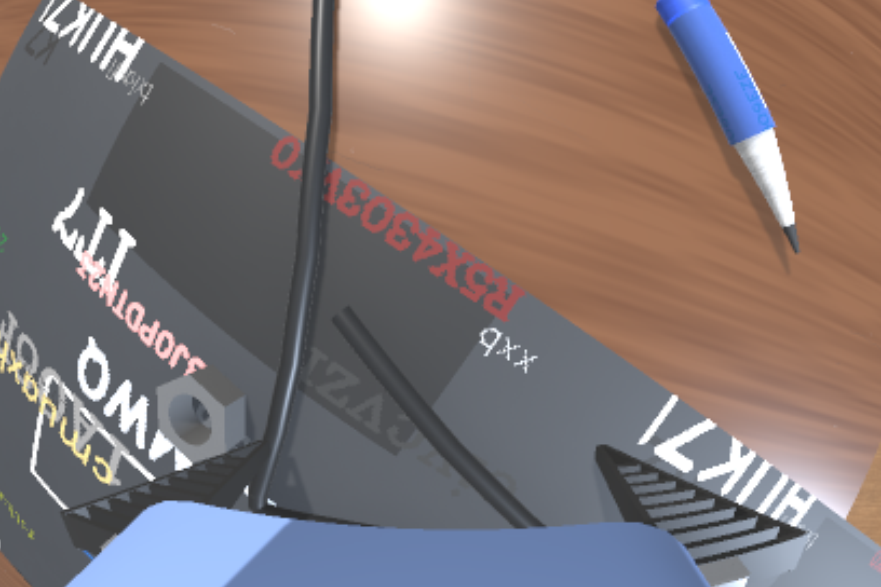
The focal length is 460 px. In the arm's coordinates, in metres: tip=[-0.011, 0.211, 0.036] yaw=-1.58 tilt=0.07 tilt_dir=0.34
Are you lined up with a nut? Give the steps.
Nut: pixel (186, 421)
Going straight down, the gripper lands at: (432, 441)
Offset right in the image ≈ -0.080 m
Offset up in the image ≈ 0.001 m
Image right, in the arm's axes = (cos(yaw), sin(yaw)) = (cos(-1.58), sin(-1.58)) = (-0.009, -1.000)
Image up, in the arm's axes = (-sin(yaw), cos(yaw)) = (1.000, -0.009)
Move = offset right × image right + offset up × image up = -0.080 × (-0.009, -1.000) + 0.001 × (1.000, -0.009) = (0.002, 0.080) m
New position = tip + move = (-0.011, 0.211) + (0.002, 0.080) = (-0.009, 0.291) m
Length of the move = √(0.002² + 0.080²) = 0.080 m
Lined up (within 0.02 m)? 0.080 ≥ 0.02, so no
